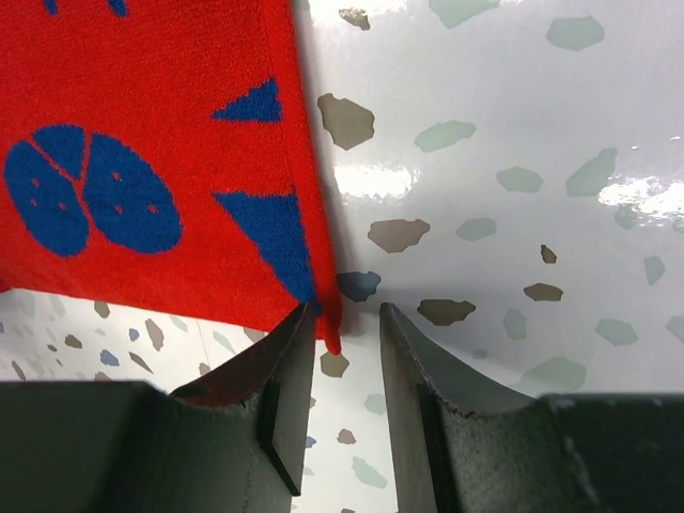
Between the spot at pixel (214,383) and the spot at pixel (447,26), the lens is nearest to the spot at pixel (214,383).
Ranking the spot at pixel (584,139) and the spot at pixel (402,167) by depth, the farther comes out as the spot at pixel (402,167).
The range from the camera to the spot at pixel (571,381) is 5.2in.
